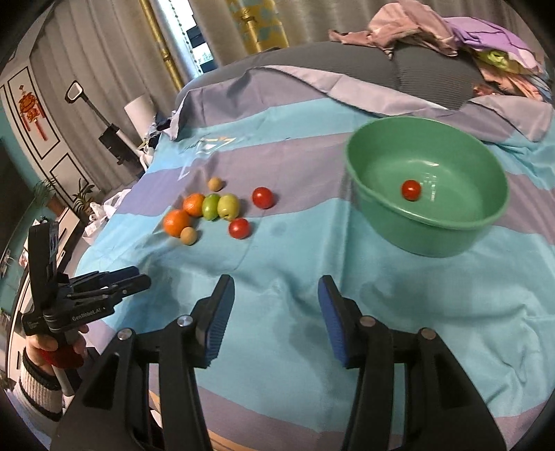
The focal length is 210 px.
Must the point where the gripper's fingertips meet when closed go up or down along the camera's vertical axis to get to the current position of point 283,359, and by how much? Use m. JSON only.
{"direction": "down", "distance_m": 0.075}

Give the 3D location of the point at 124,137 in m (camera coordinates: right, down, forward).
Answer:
(-1.058, -0.611, 1.083)

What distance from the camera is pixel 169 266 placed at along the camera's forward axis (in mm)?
261

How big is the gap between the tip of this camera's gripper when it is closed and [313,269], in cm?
7.0

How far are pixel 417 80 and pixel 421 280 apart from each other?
521 mm

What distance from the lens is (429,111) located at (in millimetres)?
305

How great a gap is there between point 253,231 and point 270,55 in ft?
1.865

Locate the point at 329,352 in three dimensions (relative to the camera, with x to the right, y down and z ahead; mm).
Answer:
(39, 96, 141)

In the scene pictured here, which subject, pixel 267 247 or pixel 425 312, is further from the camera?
pixel 267 247

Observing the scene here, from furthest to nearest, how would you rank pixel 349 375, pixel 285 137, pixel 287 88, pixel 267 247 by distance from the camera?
pixel 287 88
pixel 285 137
pixel 267 247
pixel 349 375

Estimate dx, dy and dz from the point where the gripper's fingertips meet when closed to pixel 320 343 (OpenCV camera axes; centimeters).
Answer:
(3.2, 5.5, 1.7)

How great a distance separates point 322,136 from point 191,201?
9.72 inches

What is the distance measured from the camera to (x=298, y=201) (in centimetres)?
28.4

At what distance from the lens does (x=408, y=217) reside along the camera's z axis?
14.7 centimetres

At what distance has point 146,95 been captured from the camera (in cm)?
92.0

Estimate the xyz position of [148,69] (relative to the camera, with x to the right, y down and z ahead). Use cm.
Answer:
(-79.7, -97.0, 85.1)

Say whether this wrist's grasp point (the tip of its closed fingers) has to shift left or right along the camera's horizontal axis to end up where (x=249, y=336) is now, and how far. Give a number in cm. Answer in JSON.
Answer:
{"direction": "left", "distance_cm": 2.9}

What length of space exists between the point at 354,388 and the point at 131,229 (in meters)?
0.477

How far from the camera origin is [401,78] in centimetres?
38.9

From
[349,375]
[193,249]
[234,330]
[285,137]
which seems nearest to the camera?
[349,375]

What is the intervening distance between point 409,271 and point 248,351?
175mm

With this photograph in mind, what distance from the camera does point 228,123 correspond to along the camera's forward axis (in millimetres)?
619

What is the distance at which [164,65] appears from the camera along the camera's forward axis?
842 millimetres

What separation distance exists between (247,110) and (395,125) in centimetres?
47.5

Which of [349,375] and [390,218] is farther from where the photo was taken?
[390,218]

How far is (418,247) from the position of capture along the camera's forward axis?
0.578ft

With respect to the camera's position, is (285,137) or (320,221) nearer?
(320,221)
